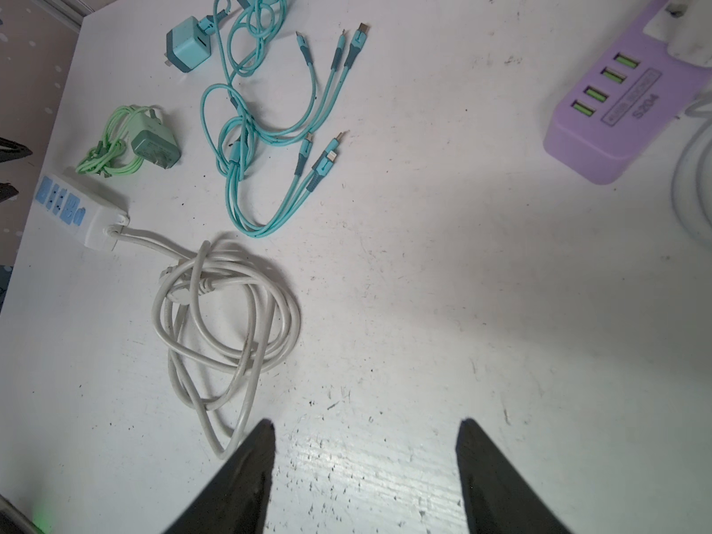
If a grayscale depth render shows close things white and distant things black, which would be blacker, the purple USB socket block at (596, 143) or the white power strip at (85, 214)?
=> the white power strip
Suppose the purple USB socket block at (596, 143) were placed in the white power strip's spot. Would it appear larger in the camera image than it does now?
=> no
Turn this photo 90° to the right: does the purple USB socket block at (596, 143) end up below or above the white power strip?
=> below
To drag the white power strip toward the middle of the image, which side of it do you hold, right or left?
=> right
